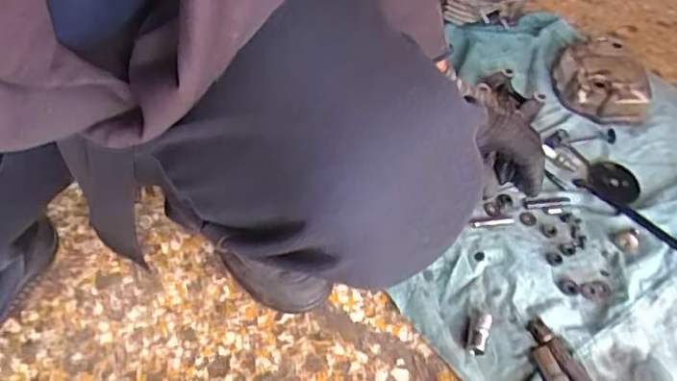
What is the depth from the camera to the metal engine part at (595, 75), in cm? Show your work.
Edges: (551, 80), (649, 80)
Actual size across the line of sight ≈ 13.4 cm
Apparent size = 649 - 551 = 98 px
Focal length ≈ 600 px
Distance from the camera = focal length * actual size / apparent size = 600 * 13.4 / 98 = 82.0 cm
